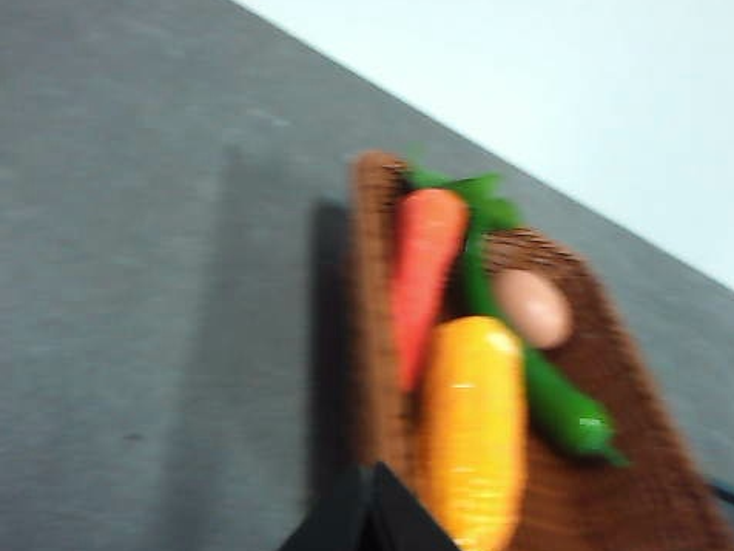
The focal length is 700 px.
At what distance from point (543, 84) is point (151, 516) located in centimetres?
62.1

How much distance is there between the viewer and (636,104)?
0.750 m

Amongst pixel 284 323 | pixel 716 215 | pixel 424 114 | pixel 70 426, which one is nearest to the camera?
pixel 70 426

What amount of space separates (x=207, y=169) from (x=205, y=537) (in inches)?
9.85

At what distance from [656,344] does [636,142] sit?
0.847 feet

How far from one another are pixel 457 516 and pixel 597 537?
12.0cm

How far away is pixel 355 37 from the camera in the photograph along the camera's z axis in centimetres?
70.5

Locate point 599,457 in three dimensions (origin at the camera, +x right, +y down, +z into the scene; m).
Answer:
(0.127, 0.099, 0.378)

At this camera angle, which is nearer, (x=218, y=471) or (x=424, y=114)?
(x=218, y=471)

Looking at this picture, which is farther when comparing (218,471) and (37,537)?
(218,471)

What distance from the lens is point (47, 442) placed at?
0.812 feet

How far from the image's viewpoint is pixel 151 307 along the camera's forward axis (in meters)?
0.324

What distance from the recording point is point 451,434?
292mm

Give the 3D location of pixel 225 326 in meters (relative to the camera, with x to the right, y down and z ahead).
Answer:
(-0.069, 0.025, 0.341)

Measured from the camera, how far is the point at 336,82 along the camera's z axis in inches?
26.78

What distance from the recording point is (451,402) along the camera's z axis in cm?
30.5

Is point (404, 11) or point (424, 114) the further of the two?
point (424, 114)

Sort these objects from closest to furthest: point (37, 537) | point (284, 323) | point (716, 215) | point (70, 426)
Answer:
1. point (37, 537)
2. point (70, 426)
3. point (284, 323)
4. point (716, 215)

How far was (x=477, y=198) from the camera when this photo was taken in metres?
0.440

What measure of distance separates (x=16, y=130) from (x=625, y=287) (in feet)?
1.804

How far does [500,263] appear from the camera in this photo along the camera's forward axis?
0.480 metres

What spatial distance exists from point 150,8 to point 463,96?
321 millimetres

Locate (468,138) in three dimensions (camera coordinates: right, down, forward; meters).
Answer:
(0.109, -0.148, 0.769)
